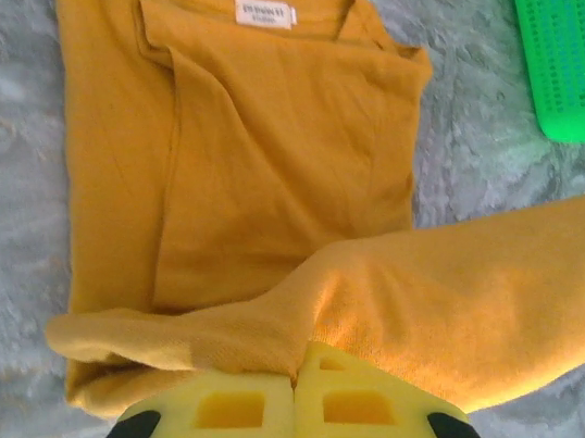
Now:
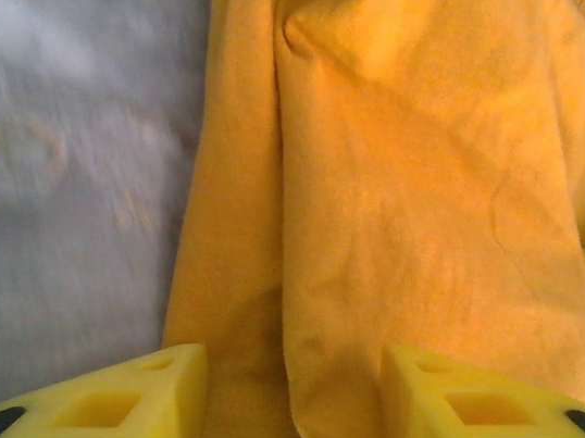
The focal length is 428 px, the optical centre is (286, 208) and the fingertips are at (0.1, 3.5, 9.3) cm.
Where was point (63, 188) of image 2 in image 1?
[15, 145]
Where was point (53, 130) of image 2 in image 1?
[9, 122]
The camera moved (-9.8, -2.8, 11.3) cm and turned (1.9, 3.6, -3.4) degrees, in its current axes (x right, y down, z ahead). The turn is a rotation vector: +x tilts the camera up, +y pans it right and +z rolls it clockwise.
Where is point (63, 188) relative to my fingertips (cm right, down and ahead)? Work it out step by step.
In image 1: (15, 145)
Lens distortion: too large to triangulate
Estimated depth ≈ 8.2 cm
Right of the camera = (x − centre x) × depth ÷ focal length = (63 − 286) × 8.2 ÷ 428 = -4.3 cm
Down from the camera = (y − centre y) × depth ÷ focal length = (188 − 208) × 8.2 ÷ 428 = -0.4 cm
From the fingertips = (right, down, depth) − fingertips = (-4.3, -0.4, 8.2) − (0.1, 3.5, 9.3) = (-4.4, -3.9, -1.1) cm
Between the fingers? no
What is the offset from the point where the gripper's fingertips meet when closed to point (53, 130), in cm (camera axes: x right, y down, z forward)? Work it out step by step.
In image 1: (9, 122)
Lens distortion: too large to triangulate
Estimated depth ≈ 8.2 cm
Right of the camera = (x − centre x) × depth ÷ focal length = (53 − 286) × 8.2 ÷ 428 = -4.5 cm
Down from the camera = (y − centre y) × depth ÷ focal length = (130 − 208) × 8.2 ÷ 428 = -1.5 cm
From the fingertips = (right, down, depth) − fingertips = (-4.5, -1.5, 8.2) − (0.1, 3.5, 9.3) = (-4.6, -5.0, -1.1) cm
Between the fingers? no
